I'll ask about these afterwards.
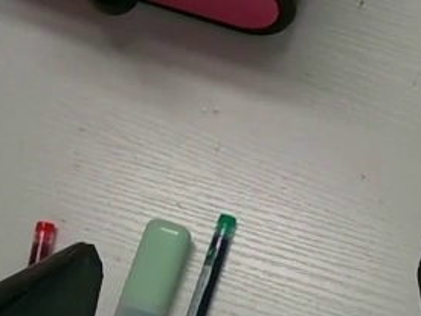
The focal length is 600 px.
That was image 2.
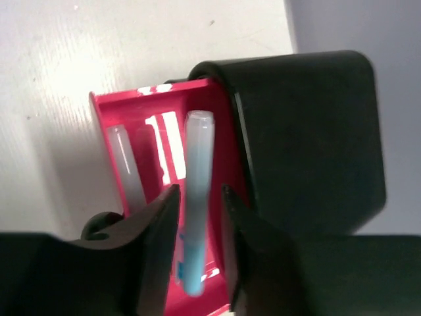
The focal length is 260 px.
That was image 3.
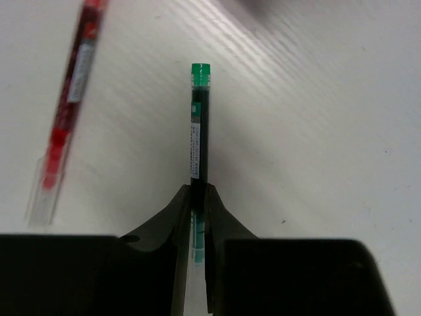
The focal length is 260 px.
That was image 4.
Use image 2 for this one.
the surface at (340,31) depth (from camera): 36 cm
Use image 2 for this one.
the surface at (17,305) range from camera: 11 cm
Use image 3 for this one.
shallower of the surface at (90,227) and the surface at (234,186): the surface at (90,227)
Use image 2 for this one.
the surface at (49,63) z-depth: 36 cm
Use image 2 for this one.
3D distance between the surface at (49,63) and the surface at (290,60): 14 cm
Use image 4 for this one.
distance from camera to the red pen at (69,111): 14 cm
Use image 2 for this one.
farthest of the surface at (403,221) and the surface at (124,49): the surface at (124,49)
